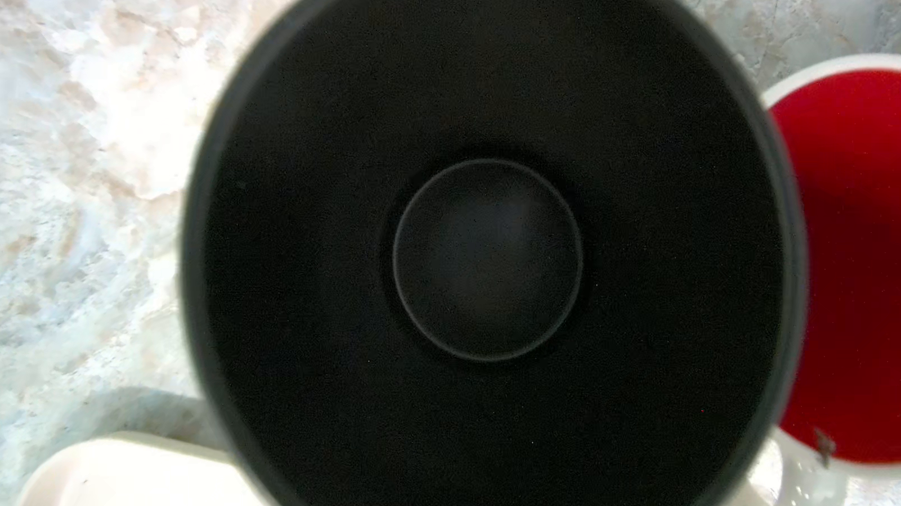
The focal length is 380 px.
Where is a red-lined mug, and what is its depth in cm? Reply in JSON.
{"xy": [898, 134], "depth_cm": 9.6}
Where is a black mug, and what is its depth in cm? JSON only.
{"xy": [556, 366], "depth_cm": 11.8}
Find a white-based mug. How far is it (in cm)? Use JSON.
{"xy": [804, 492], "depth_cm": 9.4}
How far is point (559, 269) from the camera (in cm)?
13.4
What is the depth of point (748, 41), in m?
0.166
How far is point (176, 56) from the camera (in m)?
0.160
